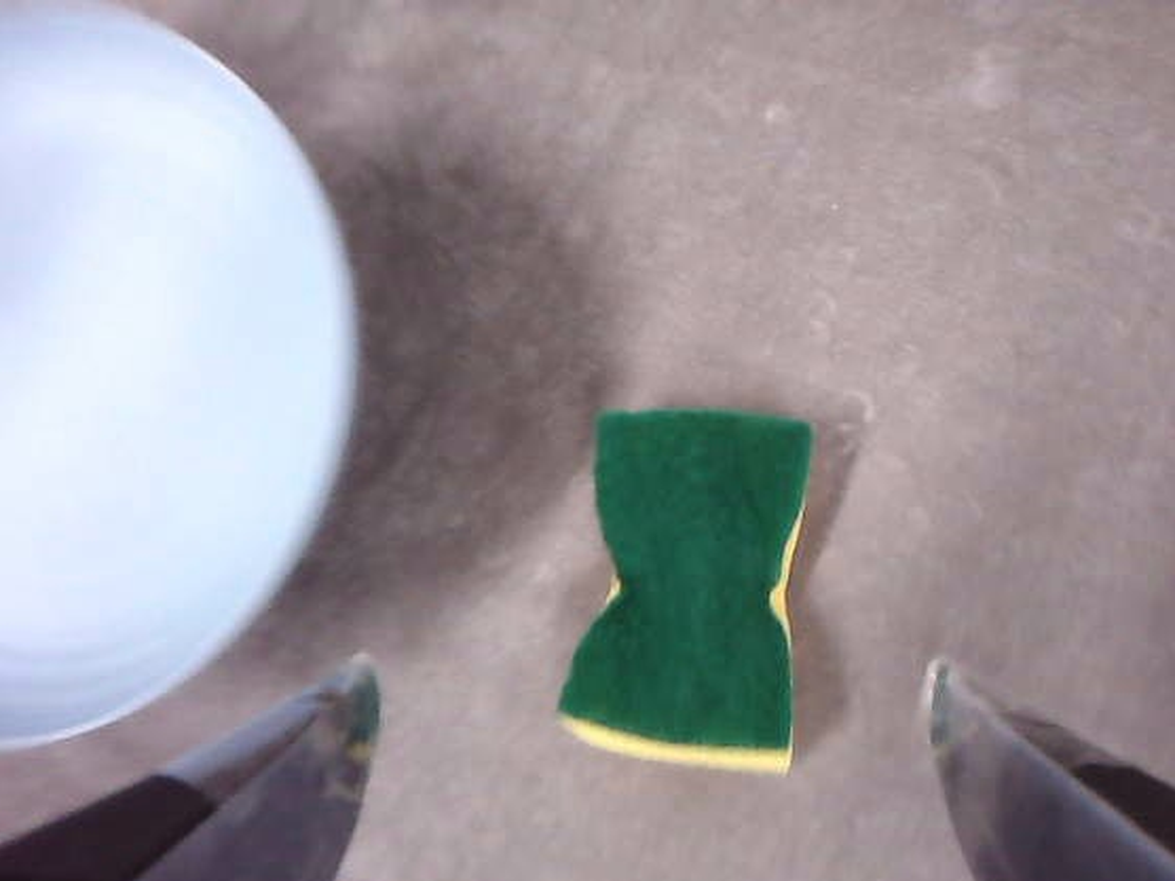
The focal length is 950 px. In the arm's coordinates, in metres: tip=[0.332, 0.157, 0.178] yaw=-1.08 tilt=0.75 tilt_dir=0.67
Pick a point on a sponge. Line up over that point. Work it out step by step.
Sponge: at (679, 675)
Spot straight below the gripper: (740, 787)
Offset right in the image ≈ -0.014 m
Offset up in the image ≈ 0.028 m
Image right, in the arm's axes = (cos(yaw), sin(yaw)) = (cos(-1.08), sin(-1.08)) = (0.471, -0.882)
Image up, in the arm's axes = (-sin(yaw), cos(yaw)) = (0.882, 0.471)
Move = offset right · image right + offset up · image up = -0.014 · (0.471, -0.882) + 0.028 · (0.882, 0.471) = (0.018, 0.026) m
New position = tip + move = (0.332, 0.157) + (0.018, 0.026) = (0.350, 0.183) m
Distance to move = √(0.018² + 0.026²) = 0.032 m
Already lined up (within 0.02 m)? 0.032 ≥ 0.02, so no
